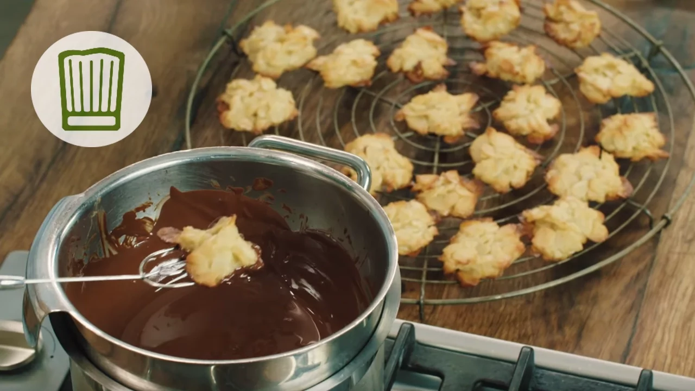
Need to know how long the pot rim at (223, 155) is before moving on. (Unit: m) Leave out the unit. 0.199
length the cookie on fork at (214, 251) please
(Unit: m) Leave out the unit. 0.061
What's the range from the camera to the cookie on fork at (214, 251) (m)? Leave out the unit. 0.631
